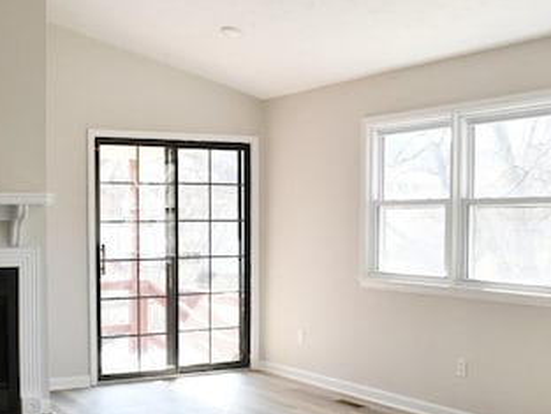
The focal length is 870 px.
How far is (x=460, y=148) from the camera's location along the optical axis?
5.84 meters

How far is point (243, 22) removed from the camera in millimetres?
5869

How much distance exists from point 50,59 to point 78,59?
226 mm

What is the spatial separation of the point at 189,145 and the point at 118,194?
2.45ft

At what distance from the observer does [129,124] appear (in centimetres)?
695

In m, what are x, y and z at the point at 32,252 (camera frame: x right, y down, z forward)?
(-1.38, 0.26, 4.86)

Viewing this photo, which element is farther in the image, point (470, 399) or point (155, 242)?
point (155, 242)

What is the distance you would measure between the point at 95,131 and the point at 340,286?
7.43 feet

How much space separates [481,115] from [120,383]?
3437 millimetres

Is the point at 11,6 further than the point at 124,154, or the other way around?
the point at 124,154

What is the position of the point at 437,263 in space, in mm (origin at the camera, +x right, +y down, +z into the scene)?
(1112, 393, 6064)

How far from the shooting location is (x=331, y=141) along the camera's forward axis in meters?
6.87

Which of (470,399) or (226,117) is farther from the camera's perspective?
(226,117)

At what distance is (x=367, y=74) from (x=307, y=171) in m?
1.02

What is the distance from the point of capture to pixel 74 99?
6.72 meters

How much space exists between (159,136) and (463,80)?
2.52 metres

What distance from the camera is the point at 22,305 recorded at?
4818 millimetres

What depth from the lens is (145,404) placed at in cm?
614

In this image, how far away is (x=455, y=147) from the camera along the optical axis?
5.85 meters

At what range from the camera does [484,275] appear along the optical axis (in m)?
5.70

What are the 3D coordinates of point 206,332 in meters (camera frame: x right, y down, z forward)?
(-0.59, 1.08, 7.40)
